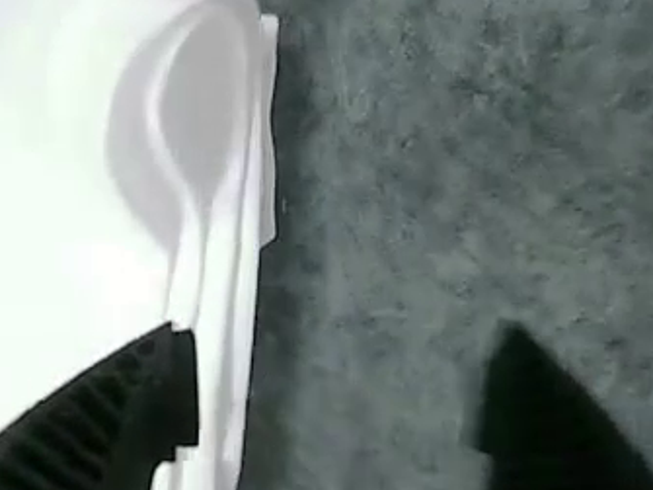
[request] How far into the scene is pixel (188, 408), counting from the camera? Measure in centimetres. Round it. Reply in plain English.
[reply] Roughly 13 centimetres from the viewpoint.
[request] What distance separates pixel (418, 373) from the camera? Measure in centimetres. Round it. Reply in plain English.
[reply] It's about 19 centimetres away.
[request] Give me the depth of pixel (78, 344). Measure in centimetres. Round it. Reply in plain English.
[reply] It's about 16 centimetres away.
[request] Find the depth of pixel (462, 104). Measure in centimetres. Round it. Reply in plain English.
[reply] Estimated at 18 centimetres.
[request] what is distance of pixel (338, 276) to the camera
Measure in centimetres. Round it. Reply in plain English.
[reply] Roughly 18 centimetres from the viewpoint.
